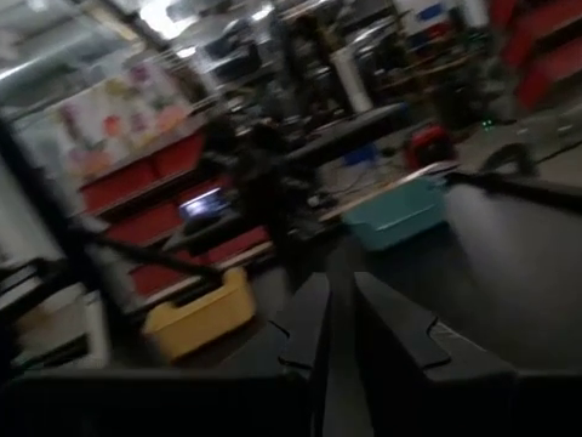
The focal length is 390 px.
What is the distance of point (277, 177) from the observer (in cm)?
58.7

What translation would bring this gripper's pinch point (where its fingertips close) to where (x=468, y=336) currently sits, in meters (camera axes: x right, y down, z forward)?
(0.149, 0.089, 0.246)

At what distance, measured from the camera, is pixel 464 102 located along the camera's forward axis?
4618 millimetres

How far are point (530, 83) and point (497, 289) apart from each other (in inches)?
136.64

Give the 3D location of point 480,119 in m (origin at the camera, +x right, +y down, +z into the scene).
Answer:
(2.149, -1.119, 4.414)

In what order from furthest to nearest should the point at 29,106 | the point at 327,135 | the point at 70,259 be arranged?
the point at 29,106
the point at 327,135
the point at 70,259

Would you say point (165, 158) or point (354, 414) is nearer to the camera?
point (354, 414)

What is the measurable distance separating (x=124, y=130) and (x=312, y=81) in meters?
1.645

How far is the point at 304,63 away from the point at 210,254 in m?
0.672

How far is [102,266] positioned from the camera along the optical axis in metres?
0.755

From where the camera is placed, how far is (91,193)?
260.3 cm

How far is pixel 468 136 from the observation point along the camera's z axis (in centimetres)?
418.9

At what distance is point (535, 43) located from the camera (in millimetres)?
2921

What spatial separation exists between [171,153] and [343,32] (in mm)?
3013

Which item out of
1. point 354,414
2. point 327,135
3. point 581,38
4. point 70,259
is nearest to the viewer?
point 354,414

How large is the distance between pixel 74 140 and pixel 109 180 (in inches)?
12.37

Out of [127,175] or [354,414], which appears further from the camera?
[127,175]

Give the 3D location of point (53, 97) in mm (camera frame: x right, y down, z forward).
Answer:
(-2504, -1275, 4194)

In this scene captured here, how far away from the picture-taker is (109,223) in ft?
8.775

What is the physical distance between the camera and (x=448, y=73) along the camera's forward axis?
179.86 inches

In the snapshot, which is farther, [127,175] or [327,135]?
[127,175]

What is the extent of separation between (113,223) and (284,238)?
2.238 metres

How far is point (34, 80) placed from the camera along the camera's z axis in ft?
13.356

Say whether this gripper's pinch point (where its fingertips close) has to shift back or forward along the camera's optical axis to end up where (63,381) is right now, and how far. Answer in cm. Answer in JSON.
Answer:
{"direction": "back", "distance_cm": 7.4}

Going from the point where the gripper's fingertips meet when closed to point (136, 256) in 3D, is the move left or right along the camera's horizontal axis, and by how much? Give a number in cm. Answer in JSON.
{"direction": "left", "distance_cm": 30.4}

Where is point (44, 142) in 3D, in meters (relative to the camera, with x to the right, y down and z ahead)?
(-1.909, -0.587, 3.073)

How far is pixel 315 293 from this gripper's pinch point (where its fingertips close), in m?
0.020
